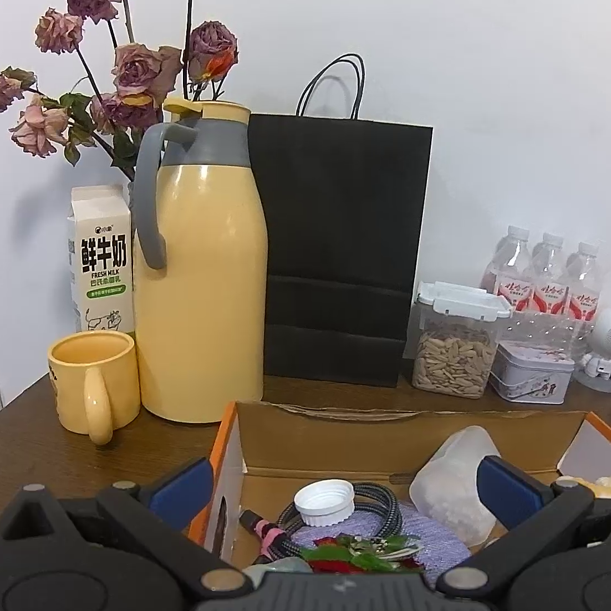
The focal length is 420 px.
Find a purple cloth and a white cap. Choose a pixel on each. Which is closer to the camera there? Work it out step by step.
Purple cloth: at (442, 550), depth ≈ 22.5 cm
White cap: at (322, 503), depth ≈ 26.0 cm
Comparison: 22.5 < 26.0
Closer to the camera: purple cloth
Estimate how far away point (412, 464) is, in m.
0.342
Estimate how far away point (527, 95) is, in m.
0.495
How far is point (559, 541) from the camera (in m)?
0.072
